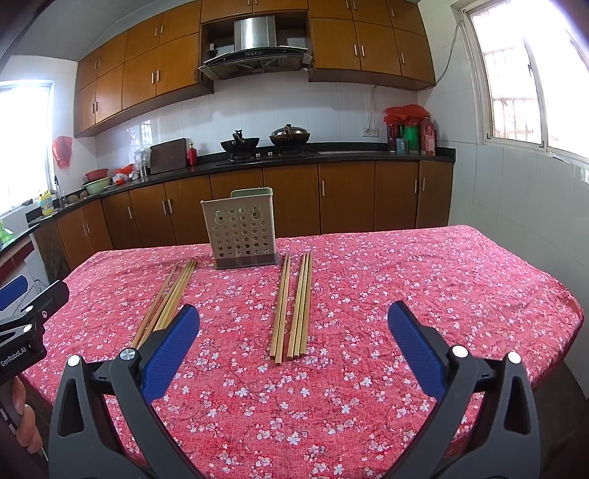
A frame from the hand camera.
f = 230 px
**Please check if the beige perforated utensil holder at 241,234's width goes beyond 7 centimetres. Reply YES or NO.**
YES.

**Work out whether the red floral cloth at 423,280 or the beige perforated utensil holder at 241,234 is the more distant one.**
It's the beige perforated utensil holder.

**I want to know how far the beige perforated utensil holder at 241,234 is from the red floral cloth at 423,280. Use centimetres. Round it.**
They're about 34 centimetres apart.

